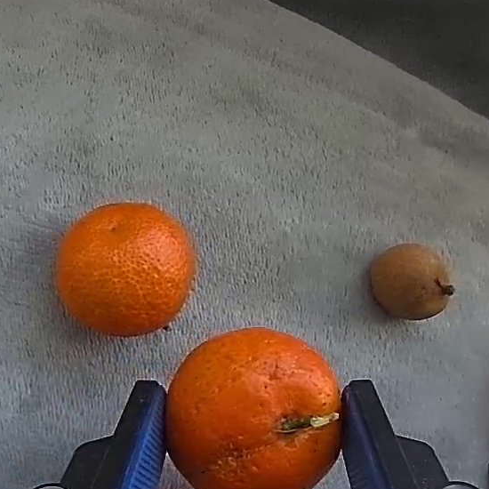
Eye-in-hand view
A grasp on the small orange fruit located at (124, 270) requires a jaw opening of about 1.4in.
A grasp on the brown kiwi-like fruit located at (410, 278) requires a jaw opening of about 1.1in.
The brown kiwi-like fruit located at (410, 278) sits 7.2in from the camera.
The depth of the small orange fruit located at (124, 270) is 5.2in.
